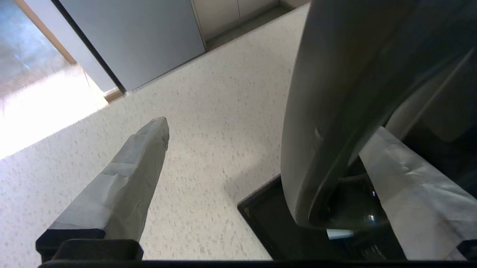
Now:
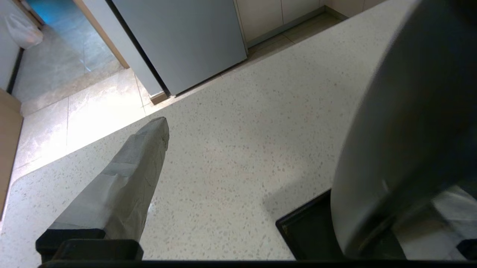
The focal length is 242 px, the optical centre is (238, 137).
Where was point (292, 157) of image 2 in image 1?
[251, 141]
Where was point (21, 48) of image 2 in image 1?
out of view
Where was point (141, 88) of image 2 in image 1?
[92, 85]
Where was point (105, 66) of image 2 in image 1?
[47, 62]
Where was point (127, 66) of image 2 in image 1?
[74, 61]
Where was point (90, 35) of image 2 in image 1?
[25, 27]
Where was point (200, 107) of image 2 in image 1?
[155, 97]
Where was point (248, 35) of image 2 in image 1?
[205, 28]
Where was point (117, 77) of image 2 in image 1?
[63, 73]
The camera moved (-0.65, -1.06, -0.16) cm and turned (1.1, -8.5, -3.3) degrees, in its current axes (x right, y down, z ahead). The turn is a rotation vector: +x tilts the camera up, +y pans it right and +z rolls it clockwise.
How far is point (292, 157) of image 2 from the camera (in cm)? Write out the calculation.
In image 1: (251, 141)
Lens distortion: small
Without the rotation = (251, 141) rotated by (-1.1, 8.5, 3.3) degrees = (287, 148)
Shift in y = 148 − 157 = -9 px, too small to triangulate
Depth by eye ≈ 28.5 cm
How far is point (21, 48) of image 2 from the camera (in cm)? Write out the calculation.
In image 1: out of view, so can't triangulate
Depth by eye ≈ 285.8 cm
